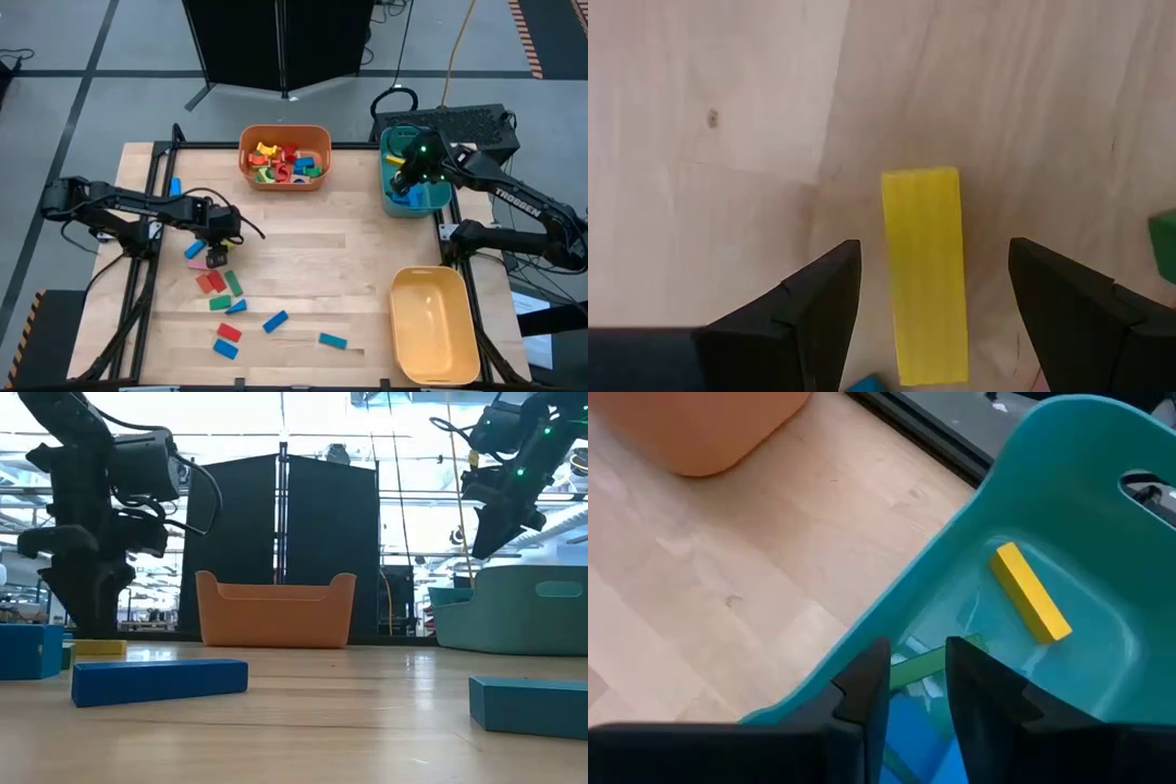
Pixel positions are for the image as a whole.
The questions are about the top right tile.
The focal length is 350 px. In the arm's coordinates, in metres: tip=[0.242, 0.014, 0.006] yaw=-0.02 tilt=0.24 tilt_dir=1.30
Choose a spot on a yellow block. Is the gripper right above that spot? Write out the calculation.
Yellow block: pixel (926, 273)
Going straight down, the gripper lands at: (934, 261)
Gap right in the image ≈ -0.003 m
Gap up in the image ≈ -0.003 m
Image right, in the arm's axes = (cos(yaw), sin(yaw)) = (cos(-0.02), sin(-0.02)) = (1.000, -0.020)
Image up, in the arm's axes = (-sin(yaw), cos(yaw)) = (0.020, 1.000)
Move = gap right * image right + gap up * image up = -0.003 * (1.000, -0.020) + (-0.003) * (0.020, 1.000) = (-0.003, -0.003) m
Target = tip + move = (0.242, 0.014) + (-0.003, -0.003) = (0.239, 0.011) m
Distance to move = sqrt((-0.003)^2 + (-0.003)^2) = 0.004 m
Lined up (within 0.02 m)? 0.004 < 0.02, so yes
